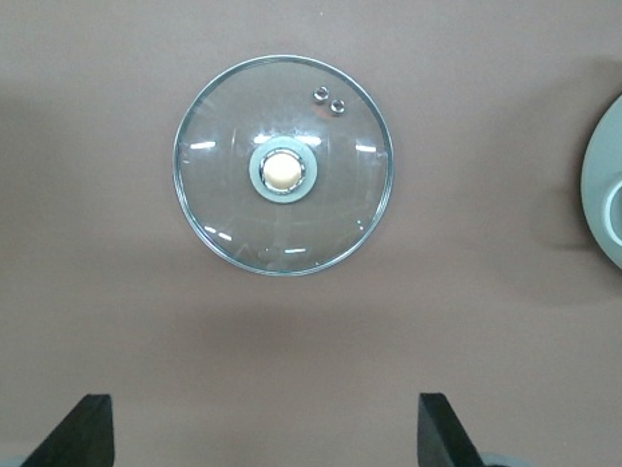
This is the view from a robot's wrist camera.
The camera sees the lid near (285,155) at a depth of 20in.
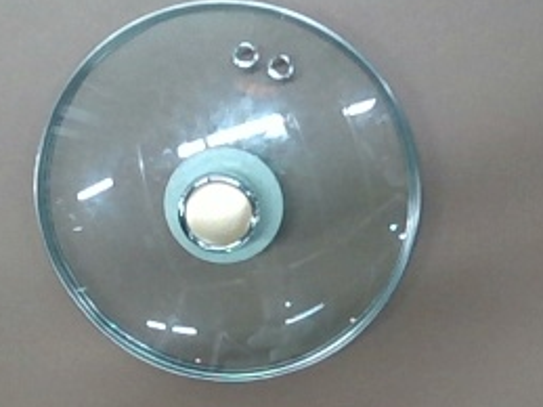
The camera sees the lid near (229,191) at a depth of 18in.
